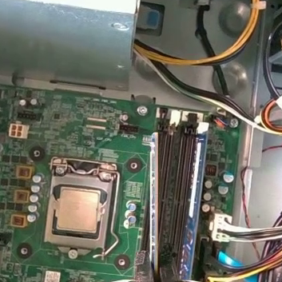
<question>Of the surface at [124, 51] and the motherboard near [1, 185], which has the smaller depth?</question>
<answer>the surface at [124, 51]</answer>
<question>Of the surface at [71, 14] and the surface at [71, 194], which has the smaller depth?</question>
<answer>the surface at [71, 14]</answer>
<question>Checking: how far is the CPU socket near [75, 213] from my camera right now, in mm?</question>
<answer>237 millimetres</answer>
